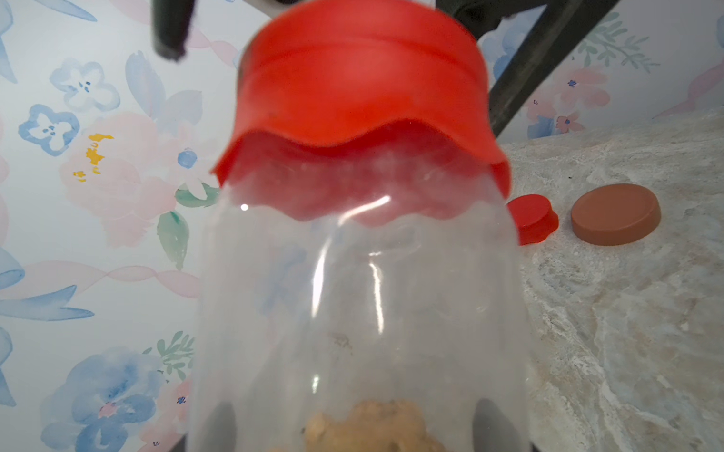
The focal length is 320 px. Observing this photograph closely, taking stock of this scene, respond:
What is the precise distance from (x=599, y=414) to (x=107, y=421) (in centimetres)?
62.7

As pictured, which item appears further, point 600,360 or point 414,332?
point 600,360

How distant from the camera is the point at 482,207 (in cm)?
7.6

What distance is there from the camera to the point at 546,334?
1.103ft

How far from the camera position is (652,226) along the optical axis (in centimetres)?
35.4

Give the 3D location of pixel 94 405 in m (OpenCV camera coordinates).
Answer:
(-0.395, 0.248, 0.455)

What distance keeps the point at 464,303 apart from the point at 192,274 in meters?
0.558

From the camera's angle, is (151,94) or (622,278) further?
(151,94)

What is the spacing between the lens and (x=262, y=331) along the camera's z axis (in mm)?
59

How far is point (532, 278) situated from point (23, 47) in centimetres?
70.1

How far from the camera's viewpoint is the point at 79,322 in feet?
1.455

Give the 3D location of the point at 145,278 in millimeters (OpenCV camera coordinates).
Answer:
(-339, 77, 491)

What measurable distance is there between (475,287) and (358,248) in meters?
0.031

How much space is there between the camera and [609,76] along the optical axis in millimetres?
527

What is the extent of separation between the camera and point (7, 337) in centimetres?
40.1

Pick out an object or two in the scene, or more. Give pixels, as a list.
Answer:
- slim clear jar (358, 313)

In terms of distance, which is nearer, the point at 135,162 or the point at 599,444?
the point at 599,444

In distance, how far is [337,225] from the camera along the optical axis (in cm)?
6.5
